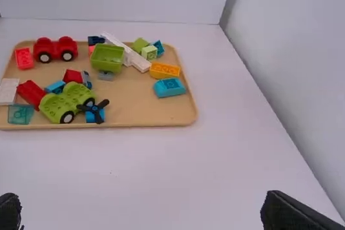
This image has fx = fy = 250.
Along the approach vector, what's the offset from the TCP to the blue brick at (169, 87) in cm? Digits only.
41.8
how much to nudge the hand left or right for the blue brick at (169, 87)
Use cm.
right 5.4
